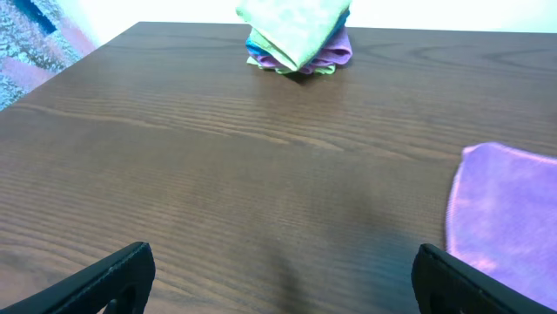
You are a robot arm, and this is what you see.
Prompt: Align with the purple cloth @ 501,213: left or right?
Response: The purple cloth @ 501,213? right.

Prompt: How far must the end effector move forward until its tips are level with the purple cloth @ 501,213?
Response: Something like 13.2 centimeters.

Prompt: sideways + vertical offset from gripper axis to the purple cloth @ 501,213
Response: It's 19.8 centimeters to the right and 8.2 centimeters down.

